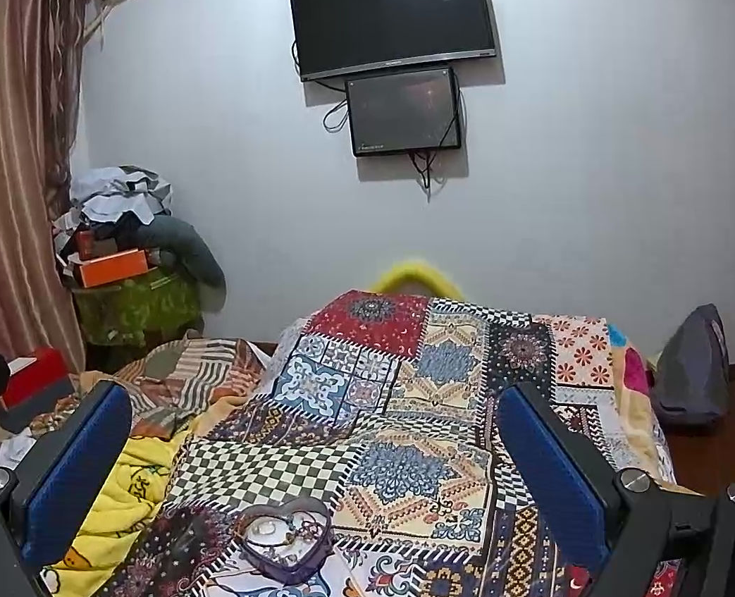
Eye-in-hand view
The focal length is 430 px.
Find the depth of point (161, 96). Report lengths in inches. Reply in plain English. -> From the viewpoint of this photo, point (161, 96) is 68 inches away.
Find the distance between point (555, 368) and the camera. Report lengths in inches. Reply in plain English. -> Point (555, 368) appears at a camera distance of 32 inches.
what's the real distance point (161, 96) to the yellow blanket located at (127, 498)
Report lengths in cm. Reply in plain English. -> The straight-line distance between point (161, 96) and the yellow blanket located at (127, 498) is 183 centimetres.
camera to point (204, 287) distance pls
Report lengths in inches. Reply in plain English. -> Point (204, 287) appears at a camera distance of 78 inches.
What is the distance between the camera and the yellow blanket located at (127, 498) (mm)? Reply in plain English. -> From where the picture was taken, the yellow blanket located at (127, 498) is about 556 millimetres away.
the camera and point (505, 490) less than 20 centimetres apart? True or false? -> False
